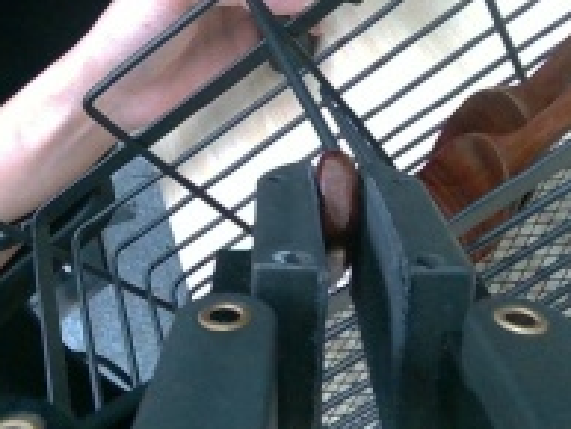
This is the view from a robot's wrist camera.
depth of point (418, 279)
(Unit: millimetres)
around 73 millimetres
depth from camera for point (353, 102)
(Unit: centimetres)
around 32.5 centimetres
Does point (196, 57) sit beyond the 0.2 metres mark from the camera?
yes
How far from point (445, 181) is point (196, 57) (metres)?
around 0.144 metres
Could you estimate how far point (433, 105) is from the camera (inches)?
around 10.8 inches
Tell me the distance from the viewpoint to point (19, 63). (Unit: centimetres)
around 119.2 centimetres
